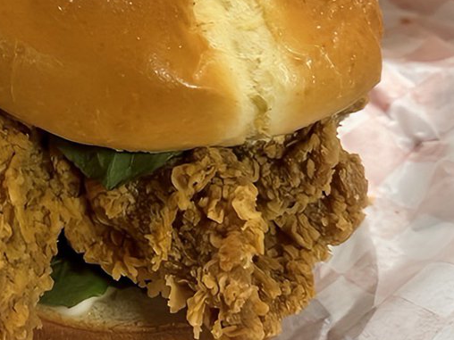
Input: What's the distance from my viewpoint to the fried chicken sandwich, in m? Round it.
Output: 0.29 m
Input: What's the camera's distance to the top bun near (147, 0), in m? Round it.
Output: 0.29 m
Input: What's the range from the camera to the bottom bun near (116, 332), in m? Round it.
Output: 0.32 m
